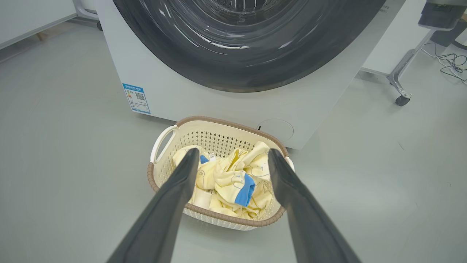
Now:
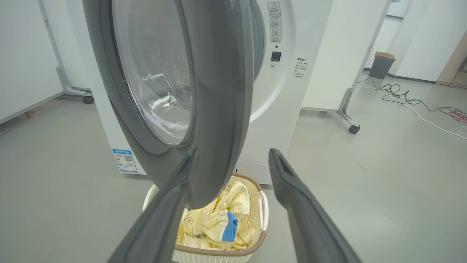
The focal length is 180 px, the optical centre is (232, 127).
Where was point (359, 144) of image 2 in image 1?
[404, 119]
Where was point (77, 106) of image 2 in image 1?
[90, 32]
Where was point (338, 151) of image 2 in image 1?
[378, 122]
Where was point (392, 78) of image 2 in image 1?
[457, 48]
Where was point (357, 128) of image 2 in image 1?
[407, 99]
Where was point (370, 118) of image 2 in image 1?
[423, 91]
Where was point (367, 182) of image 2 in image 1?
[405, 164]
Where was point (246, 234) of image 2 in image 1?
[260, 198]
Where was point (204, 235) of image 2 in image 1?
[215, 191]
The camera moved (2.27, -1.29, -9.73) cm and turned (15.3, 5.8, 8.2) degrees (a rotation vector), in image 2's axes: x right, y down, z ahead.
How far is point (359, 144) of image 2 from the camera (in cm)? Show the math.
Match in image 1: (404, 119)
Lens distortion: too large to triangulate
Depth by eye ~ 101.3 cm
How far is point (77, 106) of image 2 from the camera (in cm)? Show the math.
Match in image 1: (90, 32)
Lens distortion: too large to triangulate
Depth by eye ~ 111.6 cm
